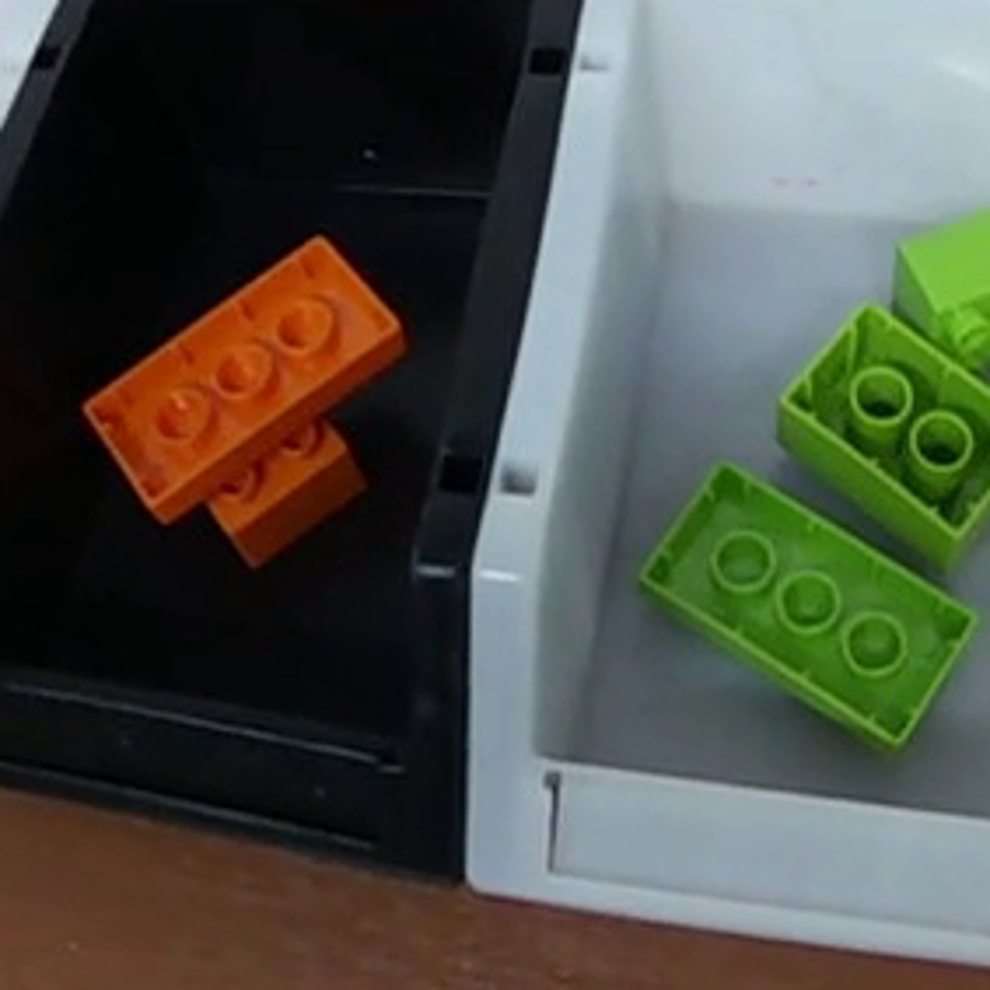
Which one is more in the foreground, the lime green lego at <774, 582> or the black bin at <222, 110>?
the lime green lego

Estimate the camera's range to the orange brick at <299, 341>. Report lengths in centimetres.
30.8 cm

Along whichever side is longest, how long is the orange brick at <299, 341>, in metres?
0.063 m

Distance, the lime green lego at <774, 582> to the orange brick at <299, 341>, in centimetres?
11.0 cm

